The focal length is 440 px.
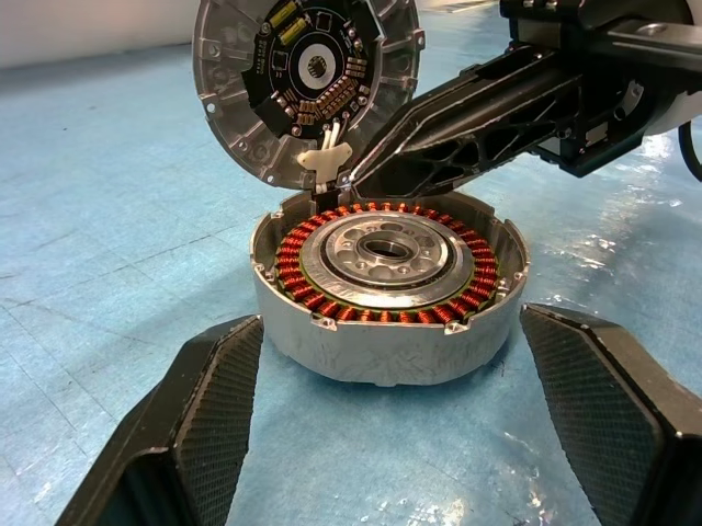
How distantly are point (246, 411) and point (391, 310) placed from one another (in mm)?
53

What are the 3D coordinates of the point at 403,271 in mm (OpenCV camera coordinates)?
(17, 1, 141)

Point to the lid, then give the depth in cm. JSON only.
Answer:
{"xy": [307, 78], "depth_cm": 15.8}

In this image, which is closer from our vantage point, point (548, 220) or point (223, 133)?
point (223, 133)

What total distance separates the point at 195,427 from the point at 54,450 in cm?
8.8

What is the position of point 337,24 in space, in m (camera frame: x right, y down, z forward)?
(-0.004, -0.086, 0.153)

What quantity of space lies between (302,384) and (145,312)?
72 mm

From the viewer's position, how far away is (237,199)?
9.36 inches

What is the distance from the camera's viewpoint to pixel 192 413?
0.07m

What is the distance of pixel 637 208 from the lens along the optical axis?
238 mm

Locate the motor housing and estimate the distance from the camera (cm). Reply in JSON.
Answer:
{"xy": [385, 274], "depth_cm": 13.9}

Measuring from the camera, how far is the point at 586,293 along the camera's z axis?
184mm

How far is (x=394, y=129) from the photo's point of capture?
0.422ft

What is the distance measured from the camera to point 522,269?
13.9cm

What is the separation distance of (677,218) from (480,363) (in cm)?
17.7

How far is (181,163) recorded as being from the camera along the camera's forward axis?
0.27 meters

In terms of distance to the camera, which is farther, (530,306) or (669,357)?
(669,357)

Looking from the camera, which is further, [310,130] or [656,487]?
[310,130]

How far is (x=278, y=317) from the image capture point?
0.13 meters
